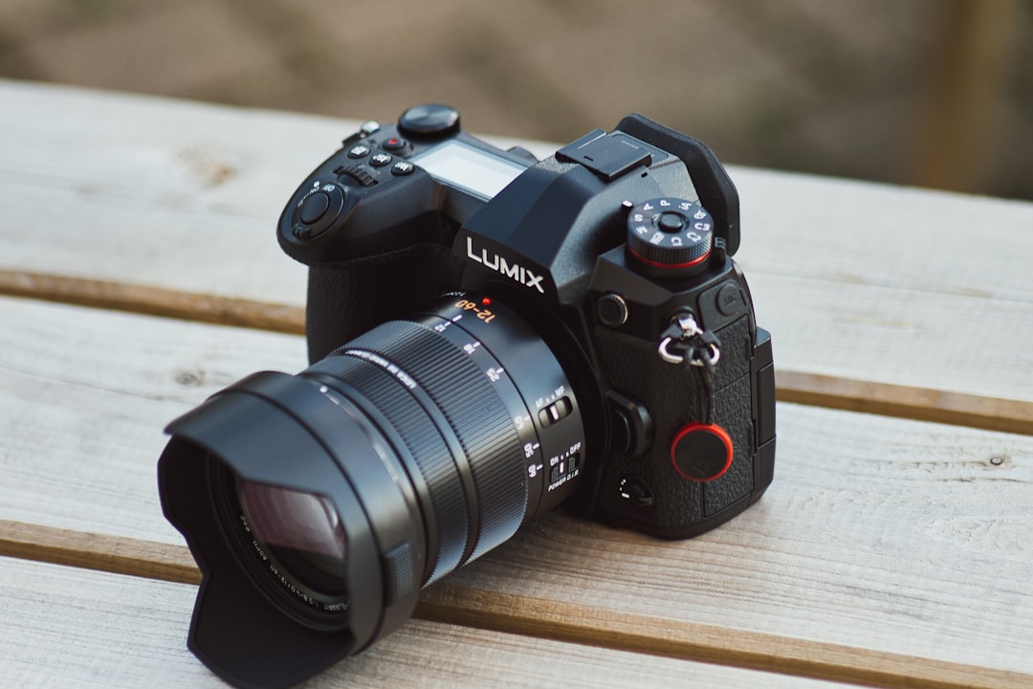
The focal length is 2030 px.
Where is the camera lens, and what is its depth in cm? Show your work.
Location: (297, 534)
Opposite edges: (243, 480), (345, 592)
Apparent span = √((345 - 243)² + (592 - 480)²) = 151 px
Actual span ≈ 4.4 cm
Depth = focal length · actual span / apparent span = 2030 · 4.4 / 151 = 59.2 cm
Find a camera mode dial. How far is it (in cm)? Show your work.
Location: (670, 237)
Opposite edges: (628, 234), (713, 241)
Apparent span = √((713 - 628)² + (241 - 234)²) = 85 px
Actual span ≈ 2.4 cm
Depth = focal length · actual span / apparent span = 2030 · 2.4 / 85 = 57.3 cm
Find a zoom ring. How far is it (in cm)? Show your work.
Location: (466, 424)
Opposite edges: (402, 321), (519, 522)
Apparent span = √((519 - 402)² + (522 - 321)²) = 233 px
Actual span ≈ 6.8 cm
Depth = focal length · actual span / apparent span = 2030 · 6.8 / 233 = 59.2 cm
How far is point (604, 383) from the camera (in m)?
0.61
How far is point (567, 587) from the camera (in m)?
0.62
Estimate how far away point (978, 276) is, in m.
0.75
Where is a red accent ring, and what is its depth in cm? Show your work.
Location: (670, 264)
Opposite edges: (635, 258), (709, 257)
Apparent span = √((709 - 635)² + (258 - 257)²) = 74 px
Actual span ≈ 2.1 cm
Depth = focal length · actual span / apparent span = 2030 · 2.1 / 74 = 57.6 cm
